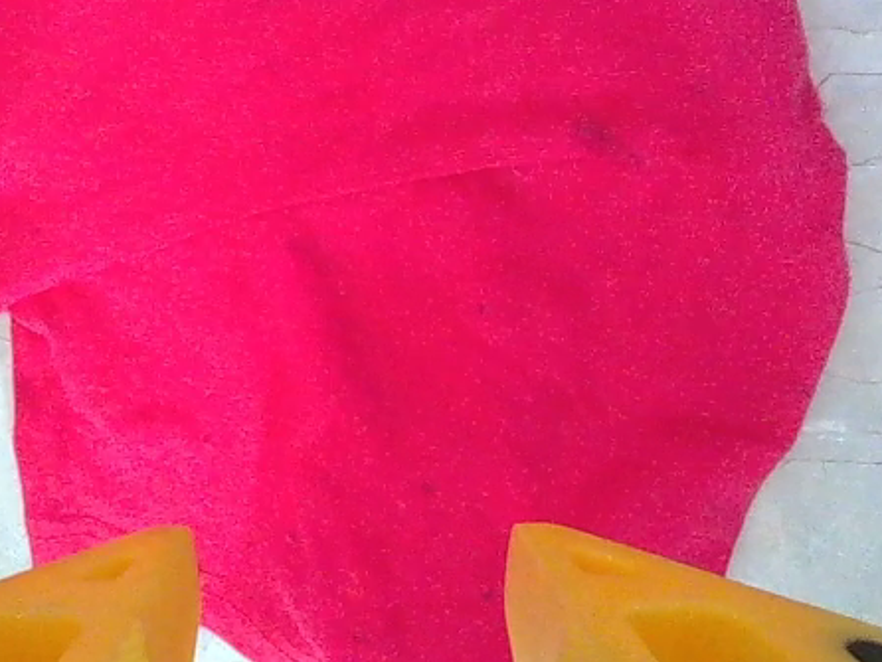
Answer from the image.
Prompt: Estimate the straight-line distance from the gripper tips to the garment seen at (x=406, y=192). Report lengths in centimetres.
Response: ~10.0 cm

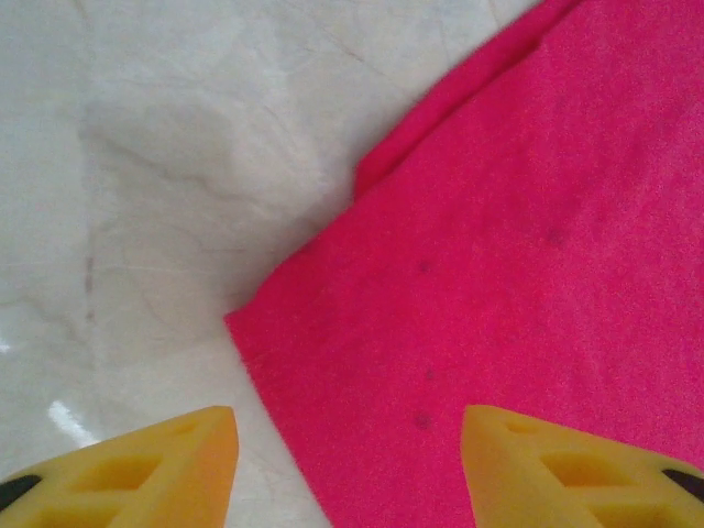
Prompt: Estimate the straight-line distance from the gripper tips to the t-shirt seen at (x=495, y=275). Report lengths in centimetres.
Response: ~8.9 cm

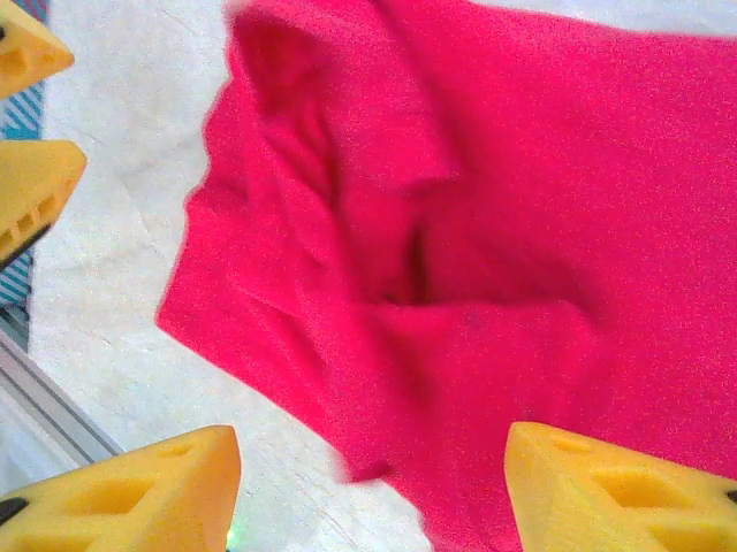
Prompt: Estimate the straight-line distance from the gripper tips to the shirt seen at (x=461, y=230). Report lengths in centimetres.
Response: ~11.1 cm

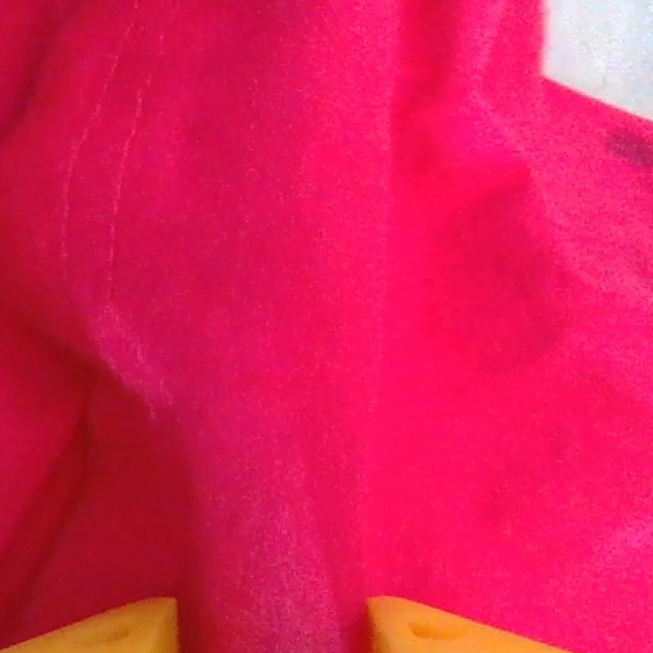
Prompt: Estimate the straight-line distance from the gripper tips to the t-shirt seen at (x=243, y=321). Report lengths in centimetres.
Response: ~4.5 cm

